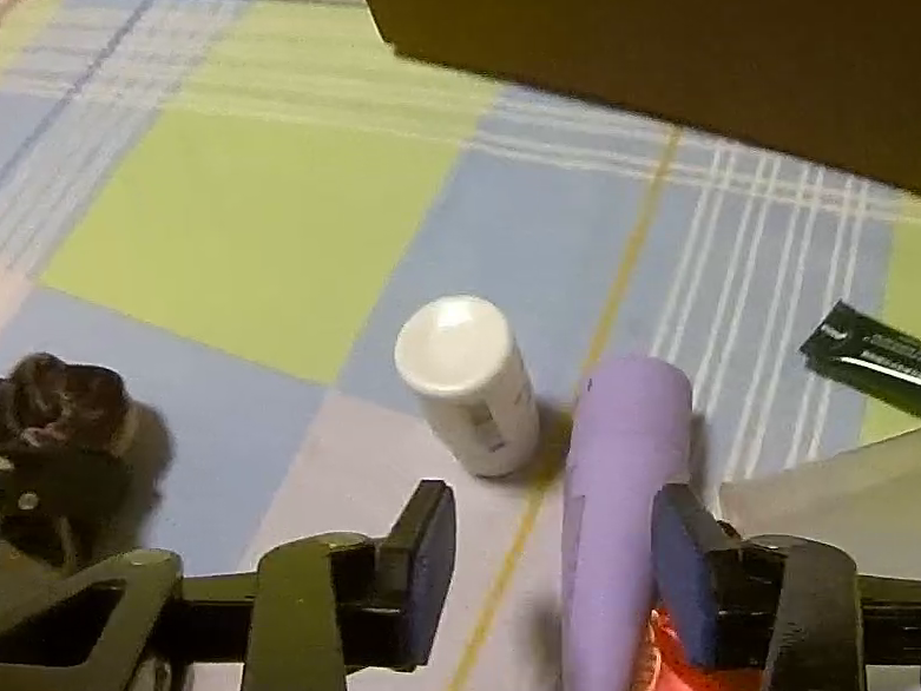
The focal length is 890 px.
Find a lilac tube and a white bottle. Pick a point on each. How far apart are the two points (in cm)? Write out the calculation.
Lilac tube: at (622, 489), depth ≈ 18.7 cm
White bottle: at (468, 385), depth ≈ 19.2 cm
Gap across the image ≈ 4.0 cm
Depth gap = 19.2 − 18.7 = 0.5 cm
Distance = √(gap across the image² + depth gap²) = √(4.0² + 0.5²) = 4.0 cm
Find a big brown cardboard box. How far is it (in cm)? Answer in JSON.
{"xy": [848, 7], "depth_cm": 21.4}
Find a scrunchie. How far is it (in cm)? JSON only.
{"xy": [63, 403], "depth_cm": 22.0}
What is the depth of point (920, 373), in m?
0.212
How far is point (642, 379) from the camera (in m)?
0.207
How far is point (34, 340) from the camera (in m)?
0.286
